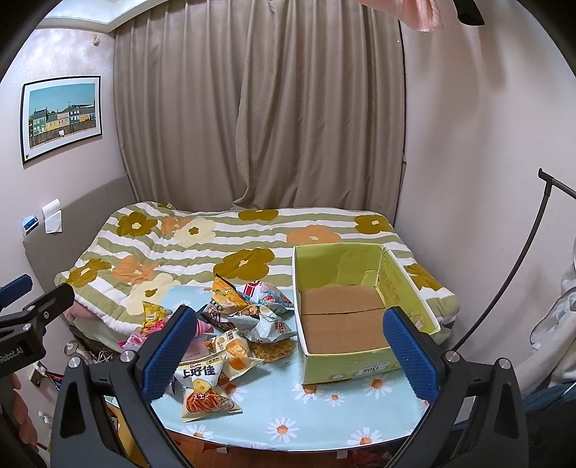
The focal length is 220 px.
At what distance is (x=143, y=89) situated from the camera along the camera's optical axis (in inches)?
42.49

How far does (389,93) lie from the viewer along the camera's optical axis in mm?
1123

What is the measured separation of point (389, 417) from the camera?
0.279 metres

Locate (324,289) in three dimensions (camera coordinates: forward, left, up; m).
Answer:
(0.580, -0.095, -0.117)

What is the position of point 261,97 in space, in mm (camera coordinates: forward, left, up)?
(1183, 177, 955)

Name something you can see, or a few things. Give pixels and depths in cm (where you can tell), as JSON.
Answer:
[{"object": "black stand pole", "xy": [516, 266]}, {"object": "yellow-green cardboard box", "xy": [360, 367], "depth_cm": 31.5}]

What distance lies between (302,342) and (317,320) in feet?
0.623

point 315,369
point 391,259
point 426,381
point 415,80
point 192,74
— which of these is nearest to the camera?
point 426,381

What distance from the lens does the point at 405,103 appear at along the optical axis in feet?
3.710

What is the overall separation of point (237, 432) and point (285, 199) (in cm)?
155.8

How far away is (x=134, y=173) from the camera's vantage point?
144.3 centimetres

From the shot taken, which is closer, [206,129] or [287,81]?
[287,81]

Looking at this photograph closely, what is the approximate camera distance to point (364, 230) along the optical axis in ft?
4.078

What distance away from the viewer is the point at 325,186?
5.084 feet

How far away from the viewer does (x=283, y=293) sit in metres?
0.604

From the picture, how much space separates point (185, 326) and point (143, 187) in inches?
76.74

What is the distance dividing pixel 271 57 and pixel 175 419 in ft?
5.552

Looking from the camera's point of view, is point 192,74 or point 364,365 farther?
point 192,74
